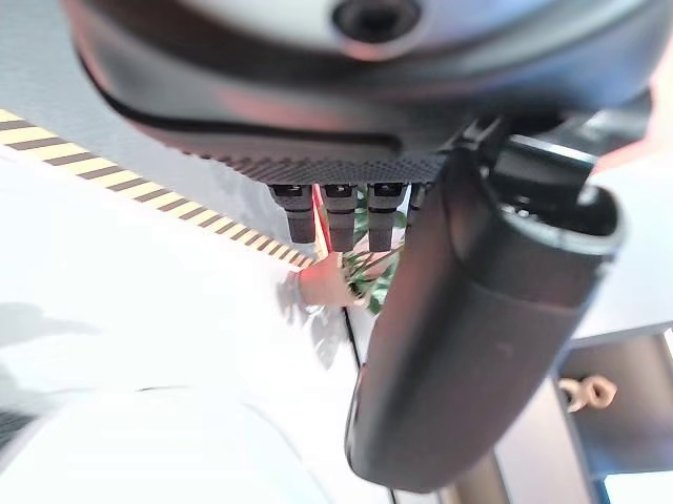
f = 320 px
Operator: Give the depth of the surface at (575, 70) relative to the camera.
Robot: Close to 1.7 inches.
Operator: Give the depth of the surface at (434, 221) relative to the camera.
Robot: Close to 2.4 inches.
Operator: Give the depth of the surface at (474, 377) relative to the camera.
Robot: Close to 2.4 inches.
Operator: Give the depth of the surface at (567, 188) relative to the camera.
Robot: Close to 2.0 inches.
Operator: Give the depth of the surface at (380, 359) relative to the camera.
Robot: Close to 3.1 inches.
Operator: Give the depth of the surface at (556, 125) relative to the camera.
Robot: Close to 2.0 inches.
